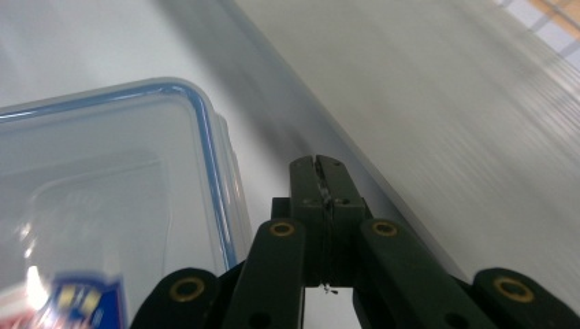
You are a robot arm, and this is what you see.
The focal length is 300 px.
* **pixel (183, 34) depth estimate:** 20.5 centimetres.
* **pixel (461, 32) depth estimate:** 20.0 centimetres.
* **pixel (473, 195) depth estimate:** 16.3 centimetres.
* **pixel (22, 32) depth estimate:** 19.9 centimetres.
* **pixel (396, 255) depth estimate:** 6.3 centimetres.
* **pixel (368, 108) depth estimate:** 17.8 centimetres.
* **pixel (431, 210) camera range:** 16.0 centimetres.
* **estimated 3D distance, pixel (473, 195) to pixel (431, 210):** 2.6 centimetres.
